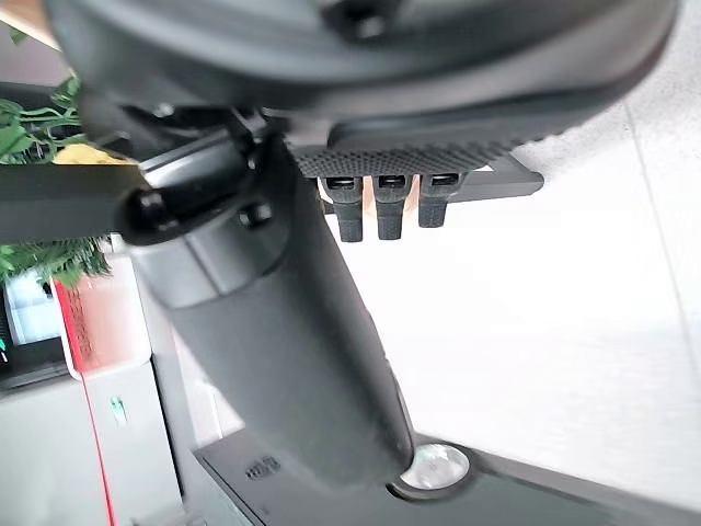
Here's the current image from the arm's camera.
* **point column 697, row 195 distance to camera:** 388mm
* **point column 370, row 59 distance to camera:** 44mm
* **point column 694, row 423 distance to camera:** 422mm
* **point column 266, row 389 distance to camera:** 63mm
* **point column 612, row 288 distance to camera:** 469mm
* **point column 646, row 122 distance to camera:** 409mm
